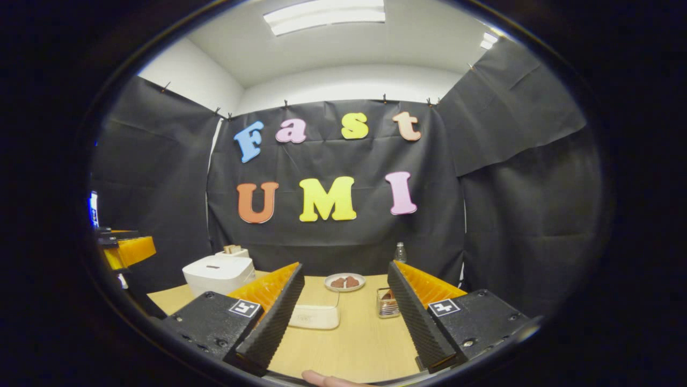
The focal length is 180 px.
Of point column 344, row 229 and point column 302, row 311, the more remote from the camera is point column 344, row 229.
The vector from point column 321, row 236 to point column 379, row 215 has a length of 38.9 cm.
Measured point to point, point column 302, row 311 and point column 421, row 179 are 106.7 cm apart.
As the crow flies, point column 283, row 264 to point column 397, row 241 is 75.1 cm.
The camera is separated from point column 421, row 179 by 105.6 cm.
Measured from the camera, point column 321, row 236 is 103.5 cm away.
